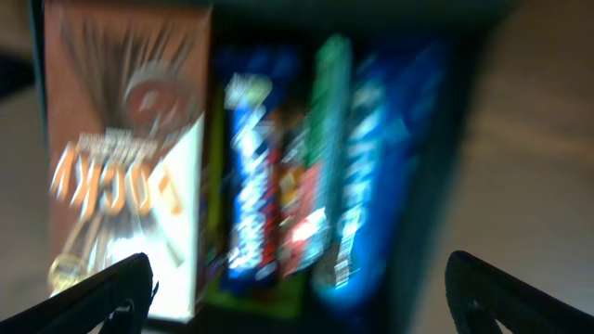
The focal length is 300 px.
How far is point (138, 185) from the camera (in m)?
0.137
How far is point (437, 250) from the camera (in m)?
0.221
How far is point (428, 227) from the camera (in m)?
0.152
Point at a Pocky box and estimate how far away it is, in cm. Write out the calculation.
Position in the image: (126, 51)
Edges: (50, 158), (203, 163)
Size in the image = sqrt((203 - 50)^2 + (163 - 158)^2) = 153 px
Physical size: about 6.9 cm
Depth = focal length * physical size / size in the image = 300 * 6.9 / 153 = 13.5 cm
